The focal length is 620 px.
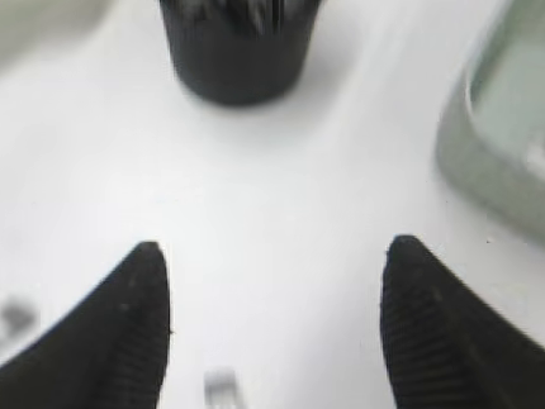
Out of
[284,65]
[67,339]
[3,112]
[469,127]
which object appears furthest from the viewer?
[3,112]

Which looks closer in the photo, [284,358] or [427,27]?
[284,358]

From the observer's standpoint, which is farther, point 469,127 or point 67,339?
point 469,127

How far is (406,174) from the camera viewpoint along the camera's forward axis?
0.33 metres

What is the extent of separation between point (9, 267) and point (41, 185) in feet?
0.14

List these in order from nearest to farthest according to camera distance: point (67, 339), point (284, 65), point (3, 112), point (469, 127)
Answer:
point (67, 339) < point (469, 127) < point (284, 65) < point (3, 112)

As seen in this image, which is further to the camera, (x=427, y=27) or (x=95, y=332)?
(x=427, y=27)

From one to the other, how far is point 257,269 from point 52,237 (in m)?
0.10

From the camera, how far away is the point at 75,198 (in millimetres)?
320

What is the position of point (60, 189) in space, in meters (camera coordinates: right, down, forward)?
(-0.108, -0.008, 0.320)

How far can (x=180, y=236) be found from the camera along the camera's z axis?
31.9cm

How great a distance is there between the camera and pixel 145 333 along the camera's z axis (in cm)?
10.1

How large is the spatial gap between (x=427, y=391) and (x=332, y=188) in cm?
23.7

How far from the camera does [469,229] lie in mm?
329

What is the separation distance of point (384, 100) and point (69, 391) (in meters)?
0.29

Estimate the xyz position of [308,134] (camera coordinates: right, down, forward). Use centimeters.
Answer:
(2.0, -3.8, 33.6)

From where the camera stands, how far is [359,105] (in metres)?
0.34

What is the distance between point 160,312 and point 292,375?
21.1 centimetres

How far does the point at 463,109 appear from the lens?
251mm

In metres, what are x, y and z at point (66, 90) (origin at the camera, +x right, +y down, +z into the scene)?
(-0.110, -0.061, 0.333)

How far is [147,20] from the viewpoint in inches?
13.62

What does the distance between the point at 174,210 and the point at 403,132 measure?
0.431 ft

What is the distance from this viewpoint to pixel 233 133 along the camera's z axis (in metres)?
0.33
